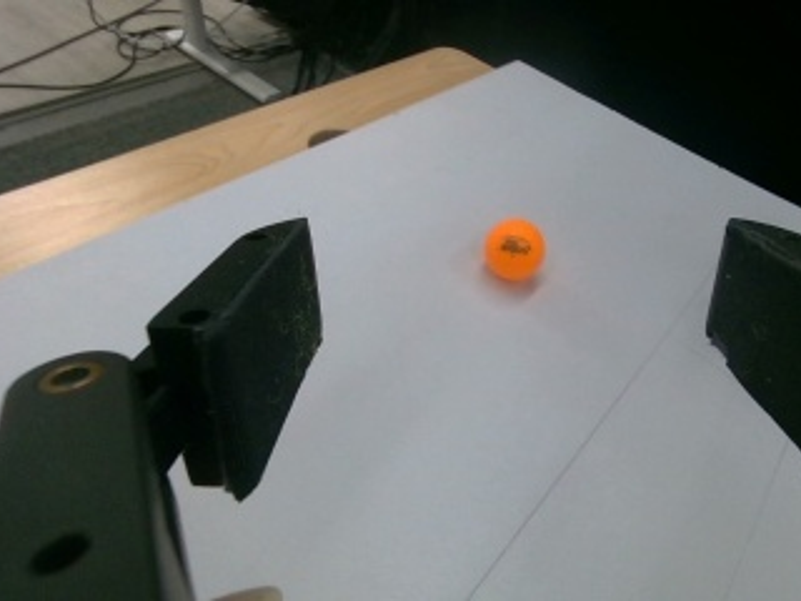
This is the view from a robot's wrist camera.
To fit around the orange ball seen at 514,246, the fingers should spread 1.5 in.
